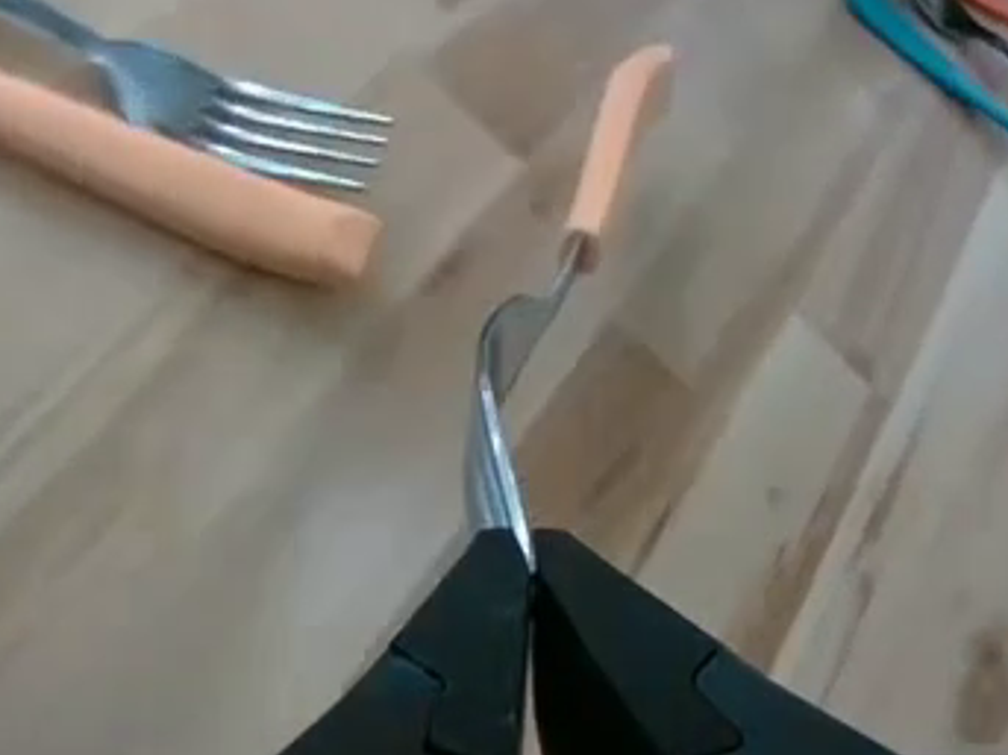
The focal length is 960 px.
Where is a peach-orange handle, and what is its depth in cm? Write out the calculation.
Location: (289, 230)
Edge pixels: (100, 194), (127, 126)
Size in the image = √((127 − 100)² + (194 − 126)²) = 73 px
Actual size ≈ 1.6 cm
Distance from the camera = focal length × actual size ÷ size in the image = 960 × 1.6 ÷ 73 = 21.0 cm
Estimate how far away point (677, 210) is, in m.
0.274
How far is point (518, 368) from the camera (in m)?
0.233
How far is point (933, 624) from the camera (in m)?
0.264
